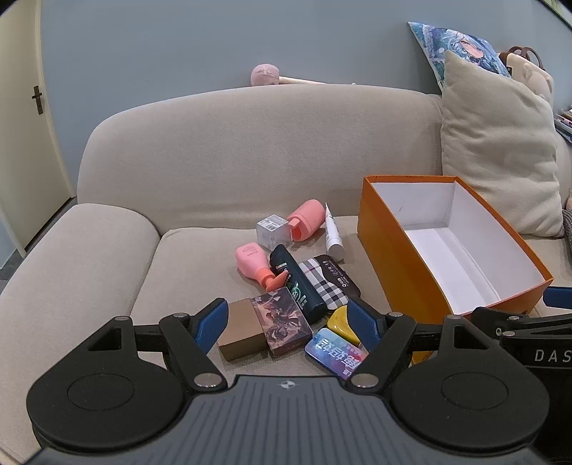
For this image, determine the depth of the picture-printed box located at x=282, y=320. Answer: 0.316 m.
Estimate the distance from the camera to the orange box located at x=390, y=250. Answer: 0.341 m.
please estimate depth for the surface at x=293, y=18 Answer: 0.522 m.
what is distance of the beige sofa backrest located at x=250, y=143 to the camera Answer: 0.510 m.
how far past the plaid case located at x=327, y=283 is the white tube located at x=333, y=233, depth-wise Answer: 0.059 m.
Find the difference in distance from the camera, the dark bottle located at x=299, y=284 versus the colourful card pack located at x=336, y=351. Answer: 0.057 m.
